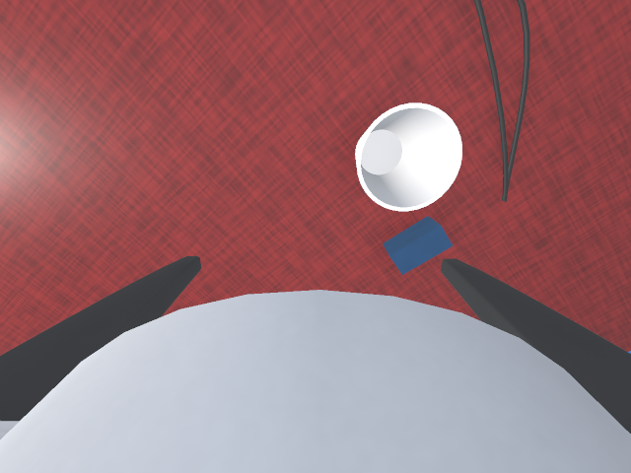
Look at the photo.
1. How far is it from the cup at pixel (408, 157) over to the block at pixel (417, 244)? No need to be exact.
~9 centimeters
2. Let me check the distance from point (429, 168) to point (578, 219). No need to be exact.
Best guess: 21 centimeters.
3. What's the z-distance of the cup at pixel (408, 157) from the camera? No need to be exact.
It's about 26 centimeters away.
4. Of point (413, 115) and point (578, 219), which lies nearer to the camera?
point (413, 115)
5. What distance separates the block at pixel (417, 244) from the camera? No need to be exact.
Estimated at 27 centimeters.
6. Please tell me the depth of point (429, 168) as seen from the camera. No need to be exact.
Depth: 22 centimeters.
